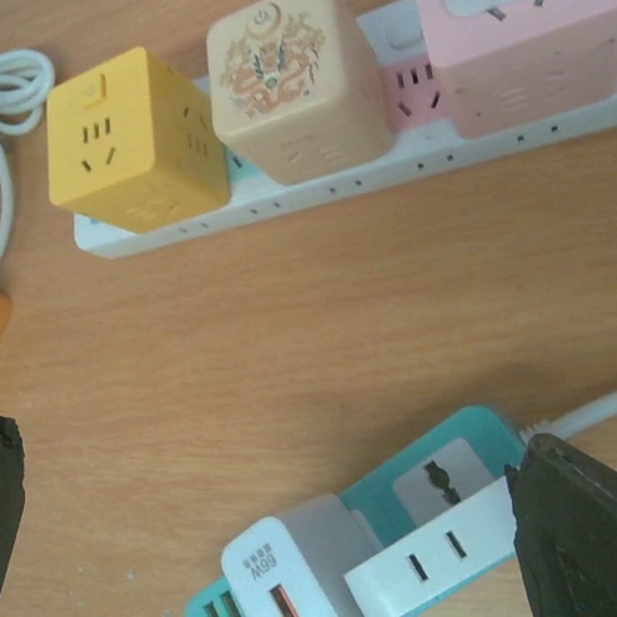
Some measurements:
Which should a helper touch first if told to work through the objects from left to right in this photo, the teal power strip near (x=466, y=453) or the yellow cube near (x=135, y=150)? the yellow cube
Swinging the camera to the left, is the teal power strip lost from view earlier or later than the middle of the current shot? earlier
Raising the minimum range of a depth filter until one of the yellow cube near (x=135, y=150) or the white plug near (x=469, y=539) is dropped, which goes first? the white plug
Is the claim 'the yellow cube near (x=135, y=150) is not on the right side of the photo' correct? yes
Which image half, left or right, should the arm drop a lid in so it shares a side with the white plug? right
Pulled directly away from the camera, would the yellow cube near (x=135, y=150) lead the way ahead of the white plug? yes
